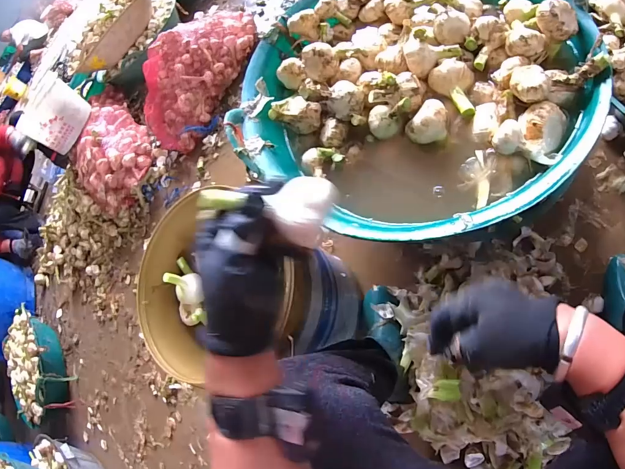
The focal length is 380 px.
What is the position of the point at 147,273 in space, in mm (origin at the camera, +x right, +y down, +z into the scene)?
(-300, 66, 632)

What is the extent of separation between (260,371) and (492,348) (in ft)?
0.60

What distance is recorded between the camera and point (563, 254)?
620mm

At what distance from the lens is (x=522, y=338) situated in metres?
0.22

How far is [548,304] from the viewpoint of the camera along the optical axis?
226 mm

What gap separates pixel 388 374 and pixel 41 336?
53.63 inches

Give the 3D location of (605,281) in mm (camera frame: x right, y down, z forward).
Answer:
(558, 91, 563)

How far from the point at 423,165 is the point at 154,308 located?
50.3 cm

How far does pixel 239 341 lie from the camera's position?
0.27 m

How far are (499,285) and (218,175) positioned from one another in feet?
3.27

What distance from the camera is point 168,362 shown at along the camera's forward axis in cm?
55.0

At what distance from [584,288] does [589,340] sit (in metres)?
0.51

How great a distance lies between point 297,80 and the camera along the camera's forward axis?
1.973ft

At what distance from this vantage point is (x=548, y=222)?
65.3 centimetres

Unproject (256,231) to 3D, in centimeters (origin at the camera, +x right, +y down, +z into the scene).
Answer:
(-4.2, -0.3, 27.8)

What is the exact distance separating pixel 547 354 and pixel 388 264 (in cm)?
59.2

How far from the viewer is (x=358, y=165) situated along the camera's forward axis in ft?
1.70

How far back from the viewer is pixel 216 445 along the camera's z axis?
282 millimetres
